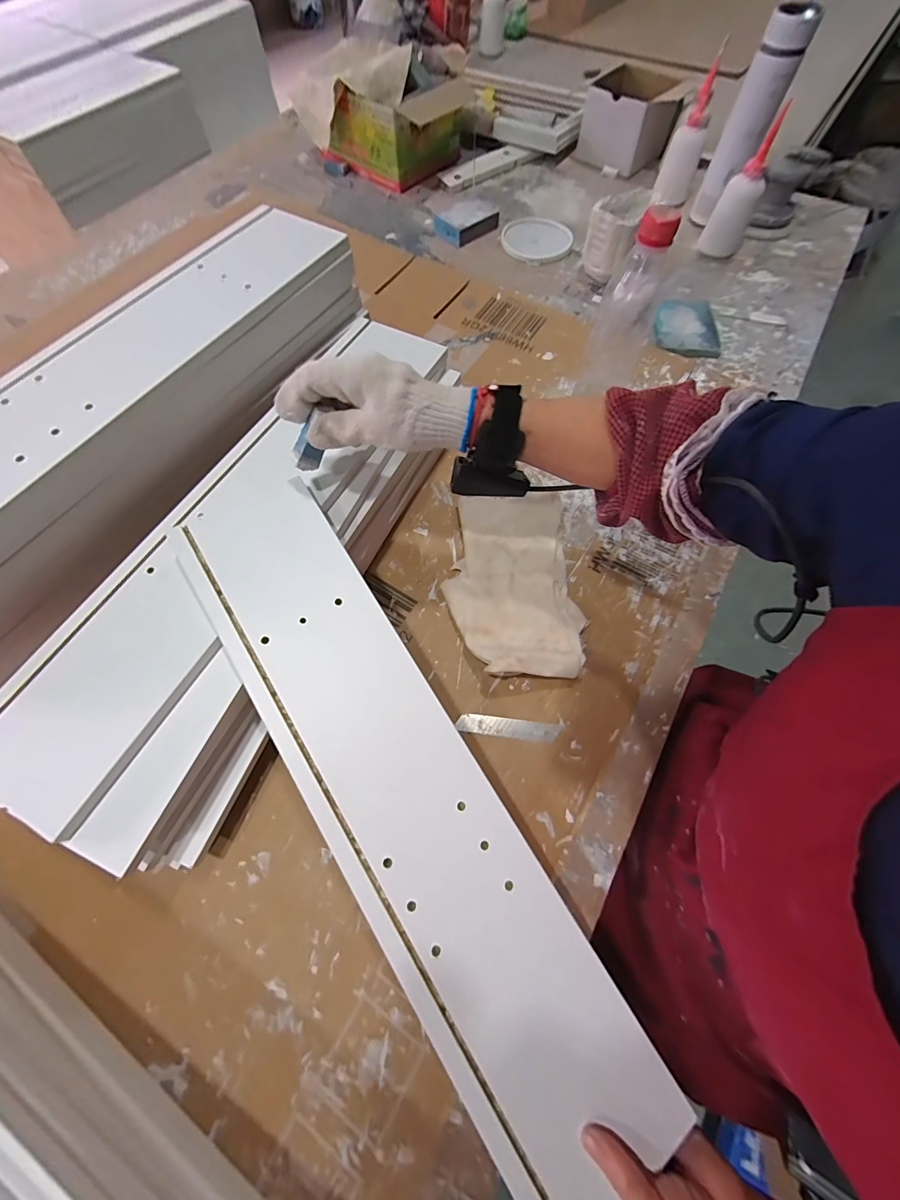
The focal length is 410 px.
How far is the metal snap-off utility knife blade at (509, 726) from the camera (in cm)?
39.0
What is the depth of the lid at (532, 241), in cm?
72.6
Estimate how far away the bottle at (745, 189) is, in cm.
65.2
